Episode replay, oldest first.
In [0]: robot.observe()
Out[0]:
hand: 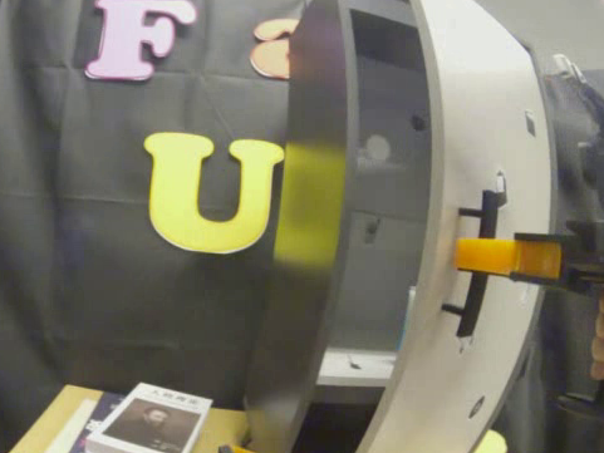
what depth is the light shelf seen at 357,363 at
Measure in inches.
Maybe 23.1 inches.

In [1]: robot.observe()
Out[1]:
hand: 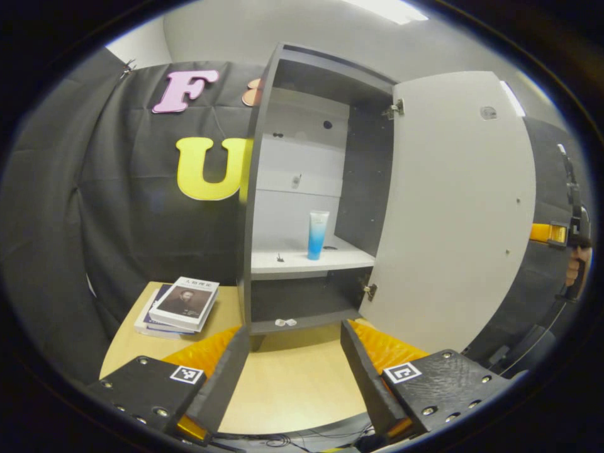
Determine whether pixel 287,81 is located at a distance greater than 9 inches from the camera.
Yep.

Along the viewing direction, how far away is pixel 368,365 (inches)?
Around 3.2 inches.

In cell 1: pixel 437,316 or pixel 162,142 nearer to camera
Pixel 437,316 is the nearer one.

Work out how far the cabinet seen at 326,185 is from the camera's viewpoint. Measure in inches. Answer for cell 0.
It's 21.5 inches away.

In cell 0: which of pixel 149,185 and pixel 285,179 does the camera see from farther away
I think pixel 149,185.

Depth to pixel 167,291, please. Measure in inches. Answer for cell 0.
Looks like 36.1 inches.

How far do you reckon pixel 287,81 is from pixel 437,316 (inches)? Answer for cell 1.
I'd say 33.8 inches.

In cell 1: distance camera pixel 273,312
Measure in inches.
It's 21.6 inches away.

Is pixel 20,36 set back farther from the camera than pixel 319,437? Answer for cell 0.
Yep.

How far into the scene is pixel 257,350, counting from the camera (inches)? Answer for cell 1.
20.4 inches, roughly.

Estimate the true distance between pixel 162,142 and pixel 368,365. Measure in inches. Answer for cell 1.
About 40.7 inches.

